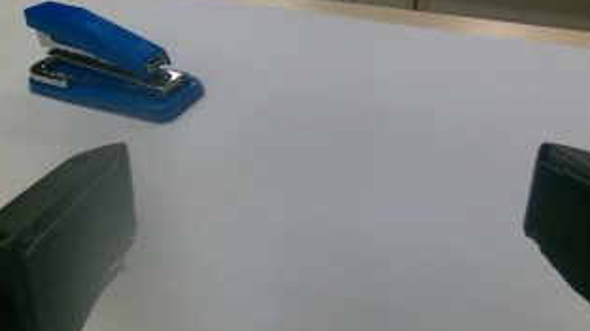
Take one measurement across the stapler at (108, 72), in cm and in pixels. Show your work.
Physical size ≈ 5.7 cm
Edges: (100, 108), (120, 27)
Size in the image = √((120 − 100)² + (108 − 27)²) = 83 px
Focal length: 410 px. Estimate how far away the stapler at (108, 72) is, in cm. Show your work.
Depth = focal length × physical size / size in the image = 410 × 5.7 / 83 = 28.2 cm
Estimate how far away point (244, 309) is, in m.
0.16
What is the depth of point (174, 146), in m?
0.25
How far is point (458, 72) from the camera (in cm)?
31.2
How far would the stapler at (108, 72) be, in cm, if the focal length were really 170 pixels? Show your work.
Depth = focal length × physical size / size in the image = 170 × 5.7 / 83 = 11.7 cm
